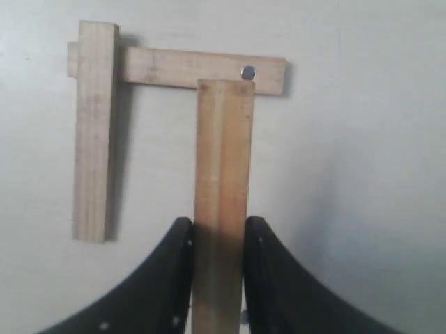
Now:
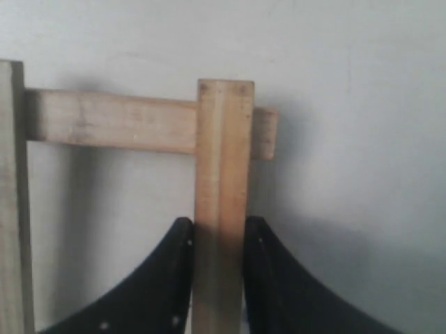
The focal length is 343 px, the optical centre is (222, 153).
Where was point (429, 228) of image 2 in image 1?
[421, 165]
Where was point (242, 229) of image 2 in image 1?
on the gripper
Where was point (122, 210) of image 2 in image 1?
[166, 159]
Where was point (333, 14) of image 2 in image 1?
out of view
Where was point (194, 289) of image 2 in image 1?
on the gripper
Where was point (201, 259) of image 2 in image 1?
on the gripper
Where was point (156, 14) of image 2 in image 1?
out of view
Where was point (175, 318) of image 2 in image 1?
on the gripper
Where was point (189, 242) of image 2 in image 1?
on the gripper
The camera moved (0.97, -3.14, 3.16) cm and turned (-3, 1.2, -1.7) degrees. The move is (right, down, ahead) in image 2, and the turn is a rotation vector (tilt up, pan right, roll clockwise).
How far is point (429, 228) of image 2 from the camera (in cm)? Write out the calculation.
In image 1: (421, 165)
Lens distortion: small
Without the rotation = (421, 165) rotated by (3, -1.2, 1.7) degrees = (411, 153)
Shift in y = 153 - 228 = -75 px
Pixels from centre = 153 - 153 = 0 px
Depth = (focal length * move down - pixels from centre * move ahead) / shift = (343 * (-3.14) - 0 * 3.16) / (-75) = (-1077.02 - 0) / (-75) = -1077.02 / (-75) = 14.4 cm
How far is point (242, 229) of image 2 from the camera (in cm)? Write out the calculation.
In image 1: it moves with the camera, so can't triangulate
Depth: about 10.5 cm
